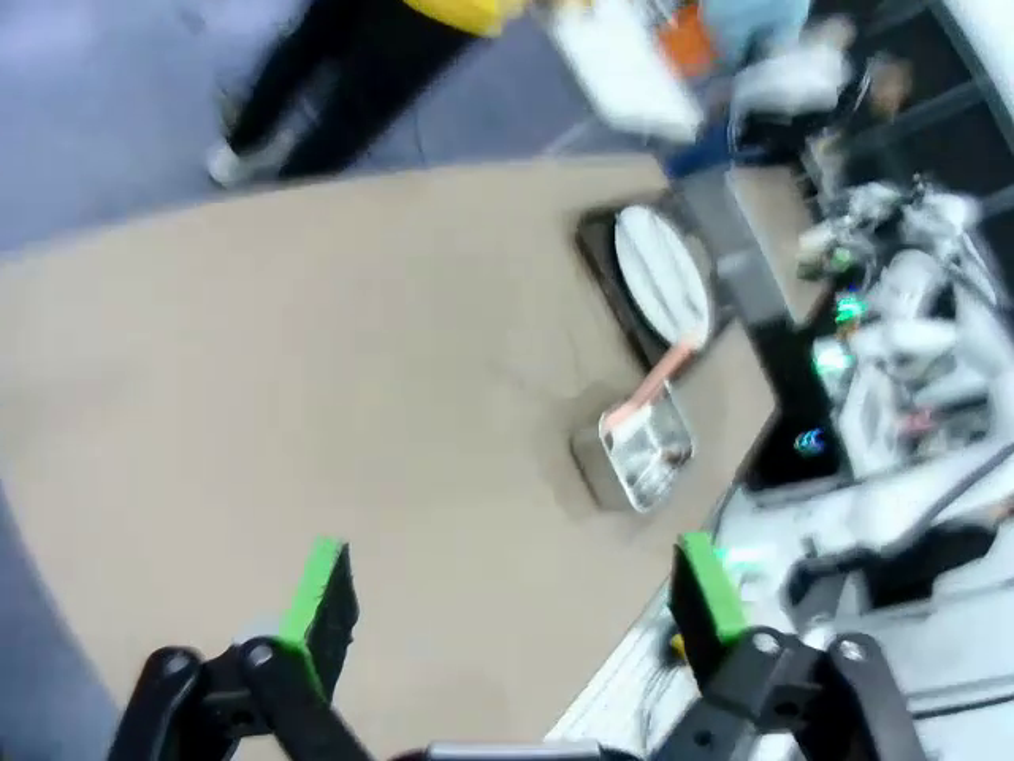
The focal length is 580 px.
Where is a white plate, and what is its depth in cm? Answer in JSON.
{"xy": [667, 286], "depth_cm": 92.3}
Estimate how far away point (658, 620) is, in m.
0.897
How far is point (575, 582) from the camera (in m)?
0.601
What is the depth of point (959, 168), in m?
3.072
